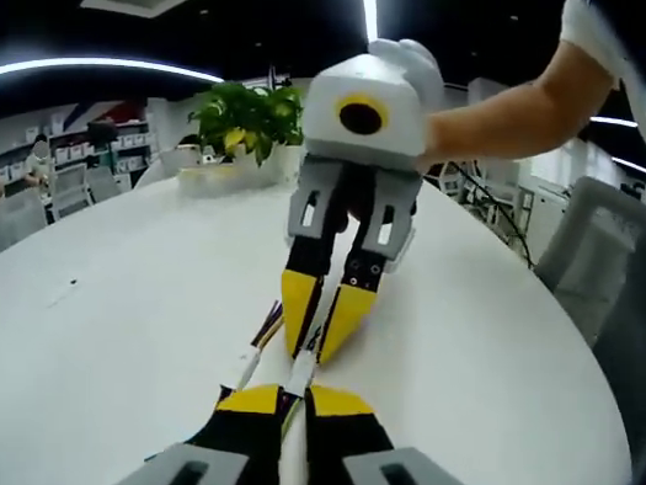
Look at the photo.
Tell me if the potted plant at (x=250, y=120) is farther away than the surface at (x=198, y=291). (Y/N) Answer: Y
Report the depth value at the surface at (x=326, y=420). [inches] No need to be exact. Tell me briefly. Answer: The distance from the camera to the surface at (x=326, y=420) is 3 in.
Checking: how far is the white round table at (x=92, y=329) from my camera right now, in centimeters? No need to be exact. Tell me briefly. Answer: In camera coordinates, the white round table at (x=92, y=329) has a depth of 15 cm.
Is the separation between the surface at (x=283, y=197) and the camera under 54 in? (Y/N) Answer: Y
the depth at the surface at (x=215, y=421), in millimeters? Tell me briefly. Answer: The depth of the surface at (x=215, y=421) is 61 mm.
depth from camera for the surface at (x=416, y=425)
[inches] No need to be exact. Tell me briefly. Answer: The surface at (x=416, y=425) lies at roughly 4 in from the camera.
